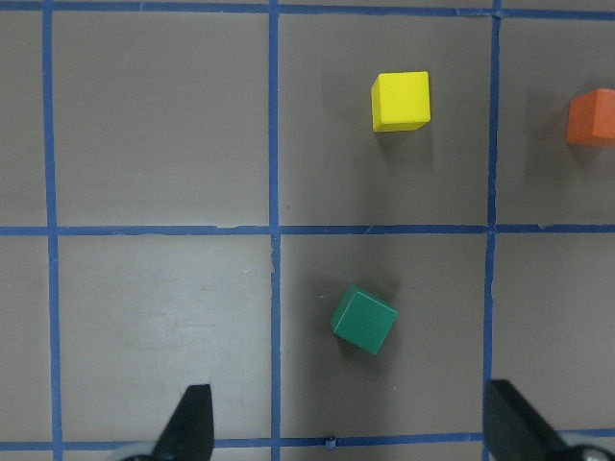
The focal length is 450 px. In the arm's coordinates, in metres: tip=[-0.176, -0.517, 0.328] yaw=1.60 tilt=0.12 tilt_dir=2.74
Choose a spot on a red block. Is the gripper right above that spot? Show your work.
Red block: at (592, 109)
Where the gripper would land: (308, 284)
Offset right in the image ~ 0.292 m
Offset up in the image ~ 0.177 m
Image right, in the arm's axes = (cos(yaw), sin(yaw)) = (cos(1.60), sin(1.60)) = (-0.029, 1.000)
Image up, in the arm's axes = (-sin(yaw), cos(yaw)) = (-1.000, -0.029)
Move = offset right * image right + offset up * image up = 0.292 * (-0.029, 1.000) + 0.177 * (-1.000, -0.029) = (-0.185, 0.287) m
Goal = tip + move = (-0.176, -0.517) + (-0.185, 0.287) = (-0.361, -0.230) m
Distance to move = sqrt((-0.185)**2 + 0.287**2) = 0.341 m
Lined up (within 0.02 m)? 0.341 >= 0.02, so no
